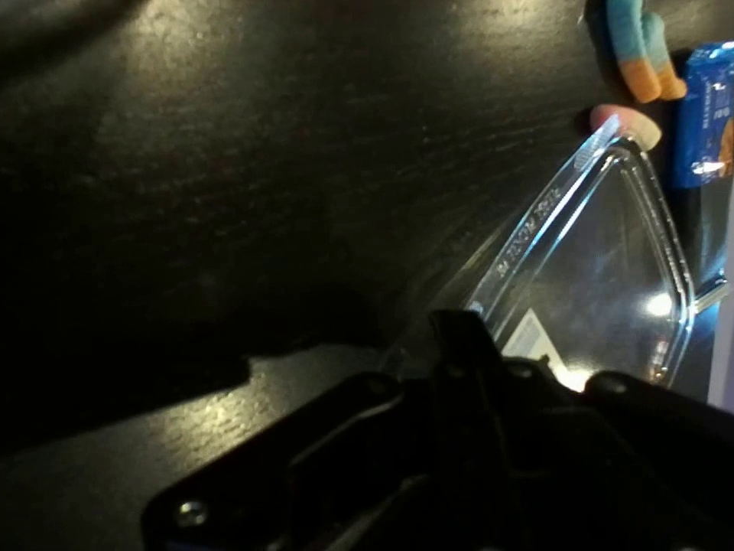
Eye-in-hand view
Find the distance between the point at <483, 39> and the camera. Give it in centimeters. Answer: The distance between the lens and the point at <483, 39> is 18.2 cm.
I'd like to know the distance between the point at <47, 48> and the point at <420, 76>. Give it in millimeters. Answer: The point at <47, 48> and the point at <420, 76> sit about 99 mm from each other.
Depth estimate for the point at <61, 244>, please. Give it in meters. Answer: Looking through the camera, the point at <61, 244> is about 0.111 m away.
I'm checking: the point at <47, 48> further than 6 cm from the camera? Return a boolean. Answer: true
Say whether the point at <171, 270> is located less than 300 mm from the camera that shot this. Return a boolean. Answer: true
